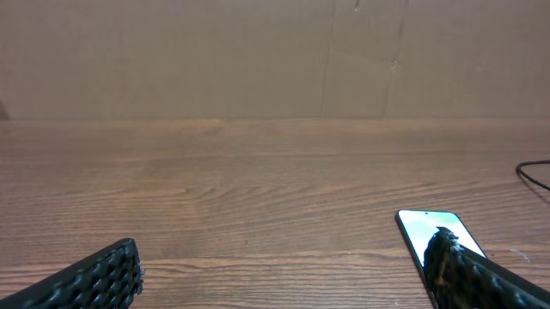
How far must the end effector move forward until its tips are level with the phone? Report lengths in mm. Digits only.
192
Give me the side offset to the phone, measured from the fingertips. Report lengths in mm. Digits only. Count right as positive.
171
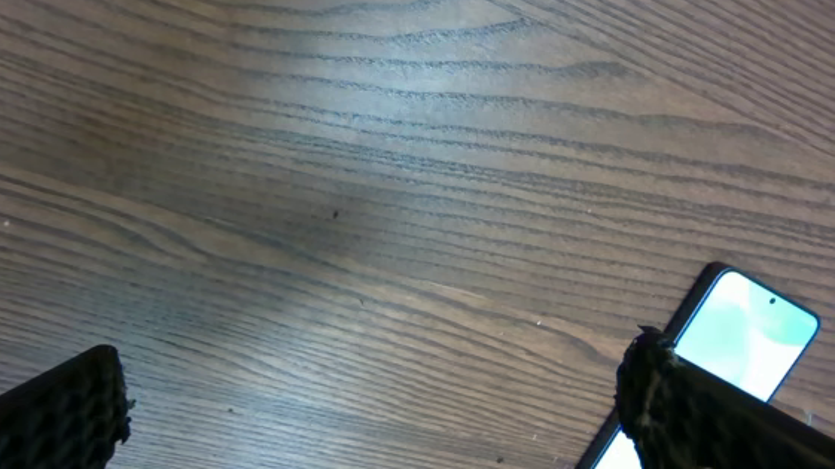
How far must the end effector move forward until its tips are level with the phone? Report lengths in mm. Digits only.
120
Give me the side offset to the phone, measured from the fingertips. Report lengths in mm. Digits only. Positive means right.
193
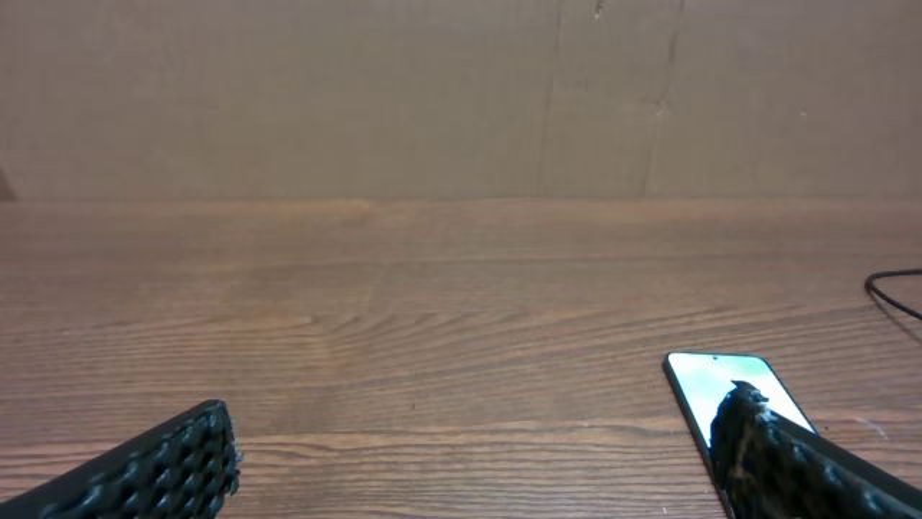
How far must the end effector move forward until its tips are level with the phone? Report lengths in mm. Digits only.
192
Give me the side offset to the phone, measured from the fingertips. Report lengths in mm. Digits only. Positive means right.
170
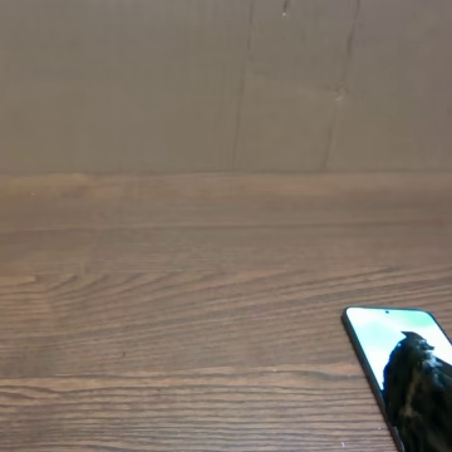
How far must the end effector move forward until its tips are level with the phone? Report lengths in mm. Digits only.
192
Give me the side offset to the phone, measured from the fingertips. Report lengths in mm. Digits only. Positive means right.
171
